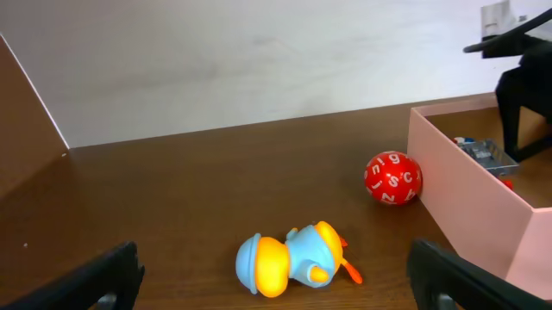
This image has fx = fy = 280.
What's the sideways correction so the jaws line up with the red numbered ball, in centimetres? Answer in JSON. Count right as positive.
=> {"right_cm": 13.1}
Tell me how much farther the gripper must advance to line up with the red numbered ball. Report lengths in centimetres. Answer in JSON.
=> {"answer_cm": 20.6}
